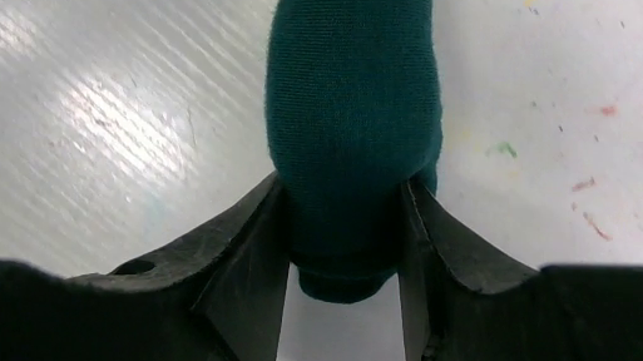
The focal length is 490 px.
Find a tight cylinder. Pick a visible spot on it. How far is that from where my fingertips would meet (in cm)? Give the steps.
Where the fingertips would meet: at (344, 180), depth ~ 14.9 cm
Tight cylinder: at (352, 72), depth ~ 12.0 cm
Ahead = object depth - fingertip depth = 12.0 - 14.9 = -2.9 cm
Right of the fingertips ~ 0.3 cm
Down from the fingertips ~ -3.0 cm
Total distance = sqrt(ahead**2 + right**2 + down**2) = sqrt((-2.9)**2 + 0.3**2 + (-3.0)**2) = 4.2 cm
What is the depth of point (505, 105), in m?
0.167
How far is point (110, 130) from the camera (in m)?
0.154
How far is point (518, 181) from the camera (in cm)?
16.8
